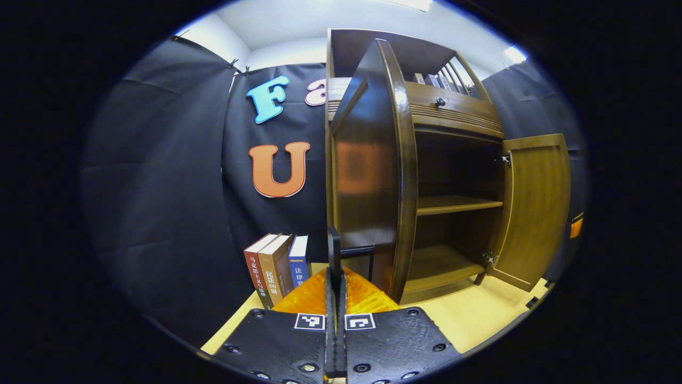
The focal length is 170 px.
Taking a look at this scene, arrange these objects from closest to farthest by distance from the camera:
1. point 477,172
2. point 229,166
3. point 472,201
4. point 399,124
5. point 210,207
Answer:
point 399,124
point 472,201
point 477,172
point 210,207
point 229,166

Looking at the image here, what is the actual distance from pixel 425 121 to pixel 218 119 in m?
0.897

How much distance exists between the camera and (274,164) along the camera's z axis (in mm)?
792

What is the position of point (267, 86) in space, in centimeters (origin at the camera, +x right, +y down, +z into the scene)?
(-41.2, -70.2, 73.9)

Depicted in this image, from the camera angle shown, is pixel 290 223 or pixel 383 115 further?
pixel 290 223

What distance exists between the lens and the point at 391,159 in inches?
5.06

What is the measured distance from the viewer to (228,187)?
770mm

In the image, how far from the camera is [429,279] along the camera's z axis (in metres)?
0.441

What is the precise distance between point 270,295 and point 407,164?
0.499 meters

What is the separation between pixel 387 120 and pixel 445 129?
313mm

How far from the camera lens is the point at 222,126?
66.8 centimetres

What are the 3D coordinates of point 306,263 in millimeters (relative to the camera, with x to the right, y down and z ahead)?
(-76, 187, 363)

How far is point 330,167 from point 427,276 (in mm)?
514

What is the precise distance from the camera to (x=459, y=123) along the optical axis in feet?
1.046

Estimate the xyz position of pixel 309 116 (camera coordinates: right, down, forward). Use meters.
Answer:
(-0.146, -0.446, 0.782)

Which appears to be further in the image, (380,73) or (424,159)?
(424,159)

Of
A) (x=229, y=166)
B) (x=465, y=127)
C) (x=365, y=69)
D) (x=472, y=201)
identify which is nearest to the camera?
(x=365, y=69)

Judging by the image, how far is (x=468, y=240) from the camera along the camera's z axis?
0.532m

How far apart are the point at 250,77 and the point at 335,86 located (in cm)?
87.1

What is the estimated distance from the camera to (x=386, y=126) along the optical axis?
131 millimetres

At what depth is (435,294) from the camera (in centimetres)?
42.3

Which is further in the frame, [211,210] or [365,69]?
[211,210]

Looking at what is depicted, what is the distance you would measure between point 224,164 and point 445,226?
1.176m
